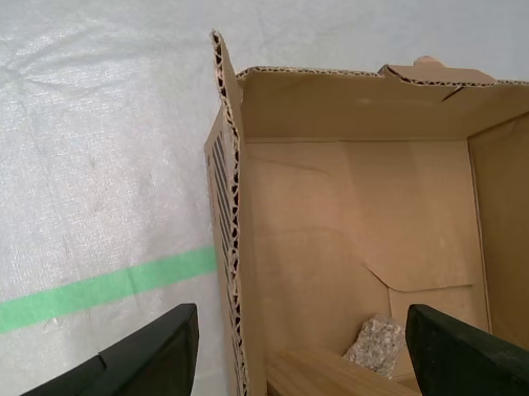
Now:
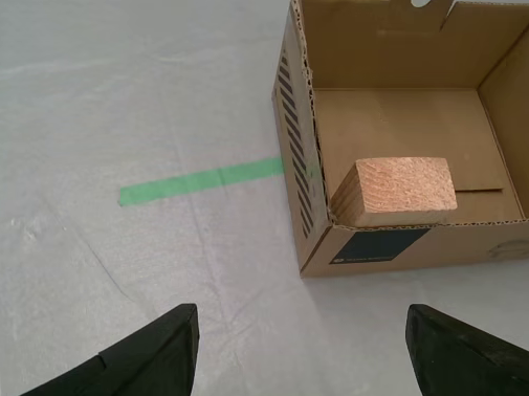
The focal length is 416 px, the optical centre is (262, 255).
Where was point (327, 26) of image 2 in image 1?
[288, 96]
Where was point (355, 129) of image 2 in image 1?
[314, 204]
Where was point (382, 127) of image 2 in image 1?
[348, 200]
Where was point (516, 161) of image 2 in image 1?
[496, 254]
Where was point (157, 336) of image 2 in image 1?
on the gripper
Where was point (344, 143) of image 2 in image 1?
[297, 226]
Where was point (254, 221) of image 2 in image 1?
hidden
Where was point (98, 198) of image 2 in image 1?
out of view
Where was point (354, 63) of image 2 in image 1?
[322, 123]
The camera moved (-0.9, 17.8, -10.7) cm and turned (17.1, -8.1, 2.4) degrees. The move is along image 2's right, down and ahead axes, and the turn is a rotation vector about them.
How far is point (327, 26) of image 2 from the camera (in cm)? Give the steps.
In image 1: (288, 96)
Lens distortion: small
Without the rotation = (288, 96) rotated by (-17.1, 8.1, -2.4) degrees = (341, 224)
Disparity in y = 224 - 26 = 198 px
Pixels from centre = 224 - 255 = -31 px
Depth = (focal length * move down - pixels from centre * move ahead) / disparity = (416 * 17.8 - (-31) * (-10.7)) / 198 = (7404.8 - 331.7) / 198 = 7073.1 / 198 = 35.7 cm
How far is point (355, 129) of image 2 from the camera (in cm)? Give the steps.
In image 1: (314, 204)
Lens distortion: small
Without the rotation = (314, 204) rotated by (-17.1, 8.1, -2.4) degrees = (377, 326)
Disparity in y = 326 - 129 = 197 px
Pixels from centre = 326 - 255 = 71 px
Depth = (focal length * move down - pixels from centre * move ahead) / disparity = (416 * 17.8 - 71 * (-10.7)) / 197 = (7404.8 - (-759.7)) / 197 = 8164.5 / 197 = 41.4 cm
